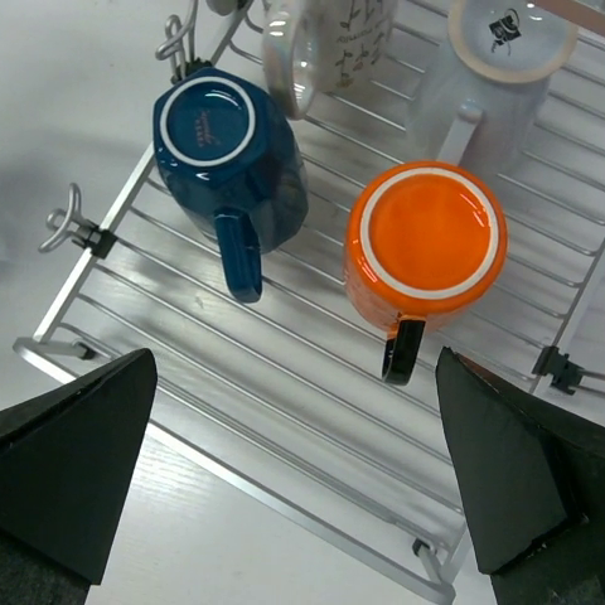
From the gripper's fingertips, which is farther away: the blue mug at (227,150) or the dish rack at (274,400)?

the dish rack

Of the two objects the orange mug at (425,232) and the white mug at (482,93), which is at the smaller distance from the gripper's fingertips?

the orange mug

